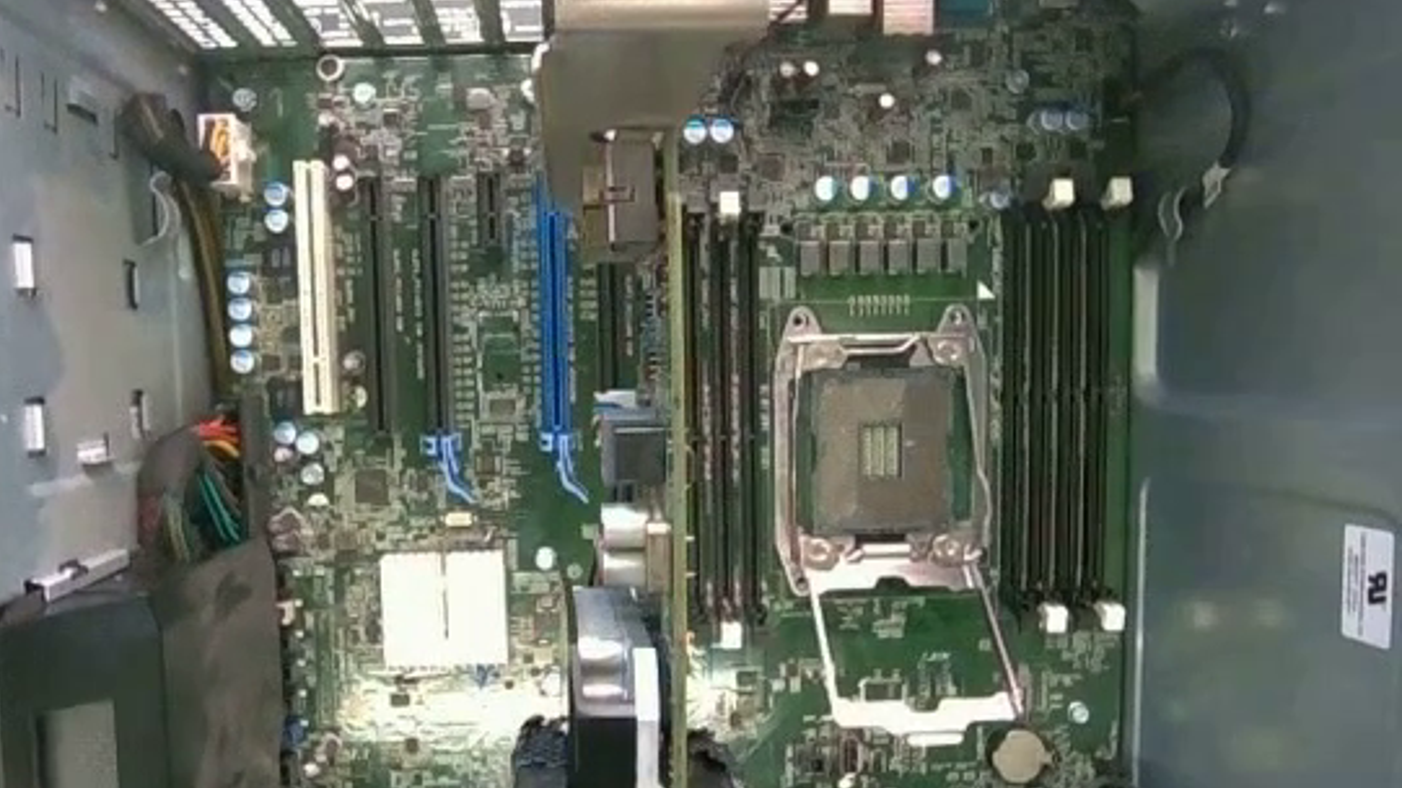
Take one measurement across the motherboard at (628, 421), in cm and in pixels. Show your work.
Physical size ≈ 30.4 cm
Edges: (272, 447), (1126, 387)
Size in pixels = √((1126 − 272)² + (447 − 387)²) = 856 px
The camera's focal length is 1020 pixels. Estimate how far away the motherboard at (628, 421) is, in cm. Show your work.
Distance = focal length × physical size / size in pixels = 1020 × 30.4 / 856 = 36.2 cm
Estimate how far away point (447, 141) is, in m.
0.357
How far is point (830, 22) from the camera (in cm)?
33.4
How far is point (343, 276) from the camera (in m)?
0.360
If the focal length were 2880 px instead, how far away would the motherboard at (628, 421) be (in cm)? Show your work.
Distance = focal length × physical size / size in pixels = 2880 × 30.4 / 856 = 102.3 cm
